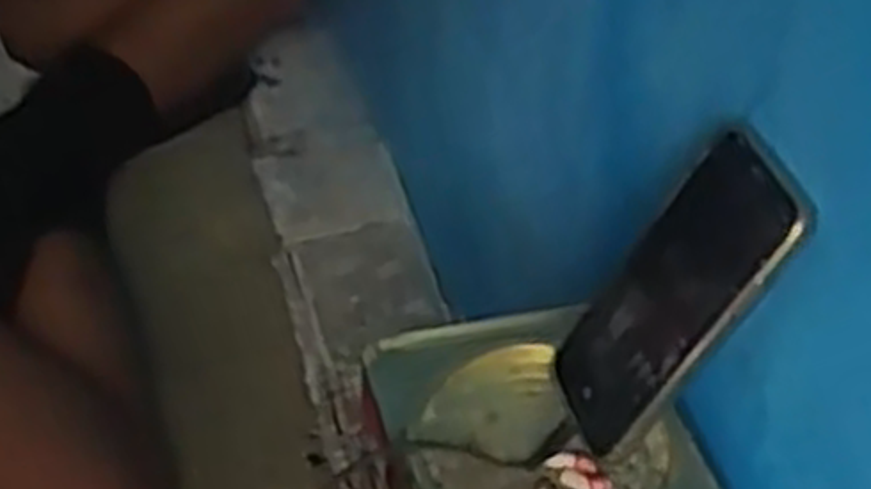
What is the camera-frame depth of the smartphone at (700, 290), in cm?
56.8
